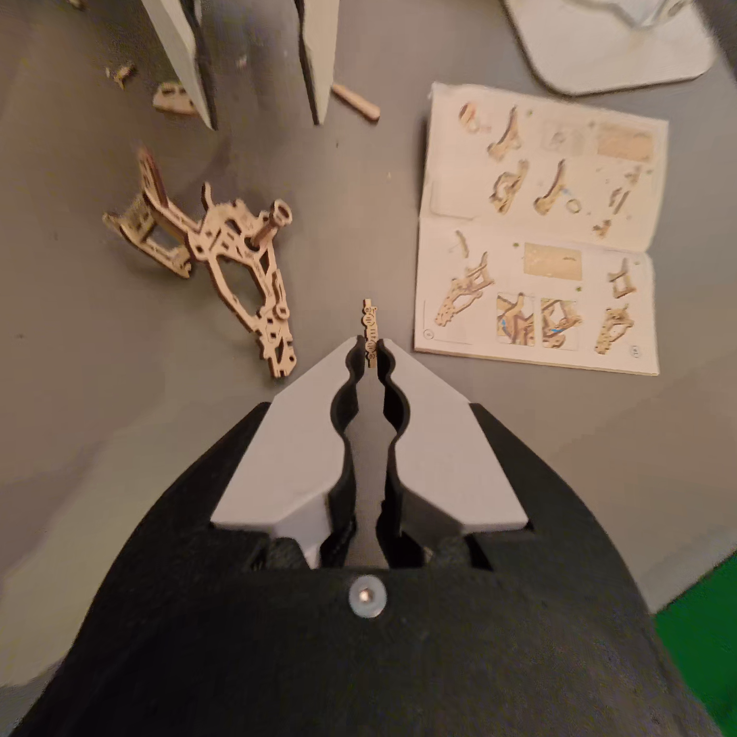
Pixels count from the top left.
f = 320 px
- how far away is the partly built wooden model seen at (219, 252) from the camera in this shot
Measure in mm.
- It's roughly 156 mm from the lens.
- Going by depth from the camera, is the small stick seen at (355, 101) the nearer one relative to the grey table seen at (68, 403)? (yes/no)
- no
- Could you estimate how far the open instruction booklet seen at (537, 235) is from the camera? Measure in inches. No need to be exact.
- Maybe 8 in.
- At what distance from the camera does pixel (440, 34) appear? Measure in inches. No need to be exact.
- Pixel (440, 34) sits about 9 in away.
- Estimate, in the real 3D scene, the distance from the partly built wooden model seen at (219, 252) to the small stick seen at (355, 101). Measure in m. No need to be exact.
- Estimated: 0.15 m.
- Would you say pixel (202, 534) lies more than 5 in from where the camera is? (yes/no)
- no
